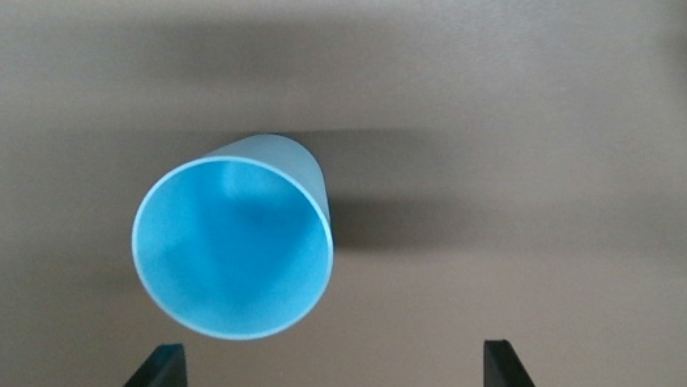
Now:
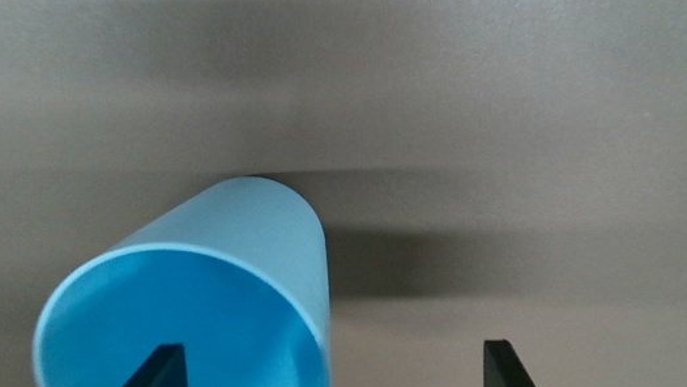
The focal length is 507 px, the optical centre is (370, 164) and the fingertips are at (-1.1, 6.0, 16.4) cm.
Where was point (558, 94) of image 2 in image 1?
[497, 74]
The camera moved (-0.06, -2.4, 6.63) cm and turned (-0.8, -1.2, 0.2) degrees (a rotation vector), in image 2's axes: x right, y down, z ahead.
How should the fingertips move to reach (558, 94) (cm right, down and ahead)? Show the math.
In image 1: (497, 74)
Lens distortion: small
With the camera's turn undone = (497, 74) rotated by (0.8, 1.2, -0.2) degrees = (508, 66)
Disparity in x = 508 − 558 = -50 px
Pixels from centre = 508 − 370 = 138 px
Depth = (focal length × move right − pixels from centre × move ahead) ÷ disparity = (507 × (-0.06) − 138 × 6.63) ÷ (-50) = (-30.42 − 914.94) ÷ (-50) = -945.36 ÷ (-50) = 18.9 cm
Right of the camera = (x − centre x) × depth ÷ focal length = (558 − 370) × 18.9 ÷ 507 = 7.0 cm
Down from the camera = (y − centre y) × depth ÷ focal length = (94 − 164) × 18.9 ÷ 507 = -2.6 cm
Offset = (right, down, depth) − fingertips = (7.0, -2.6, 18.9) − (-1.1, 6.0, 16.4) = (8.1, -8.6, 2.5) cm
Between the fingers? no
